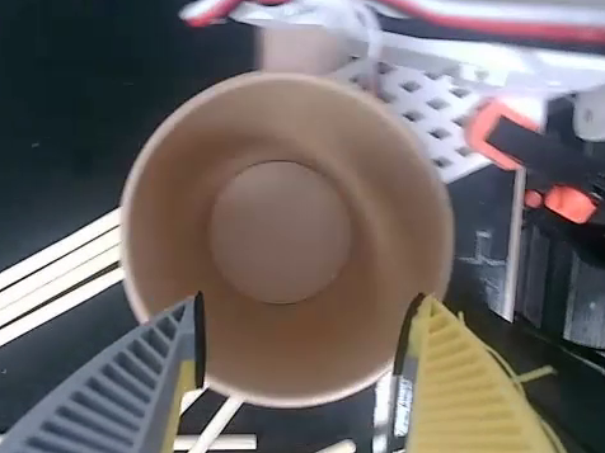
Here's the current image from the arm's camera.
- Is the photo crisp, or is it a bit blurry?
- It's somewhat soft and blurry, especially in the background.
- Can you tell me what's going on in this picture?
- A gripper with ridged fingers is positioned over an empty brown cup on a dark surface, with pale sticks and assorted clutter around it.
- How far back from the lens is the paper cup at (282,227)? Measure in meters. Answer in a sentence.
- The paper cup at (282,227) sits about 0.223 m away.
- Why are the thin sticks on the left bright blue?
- They aren't blue; they're pale cream.
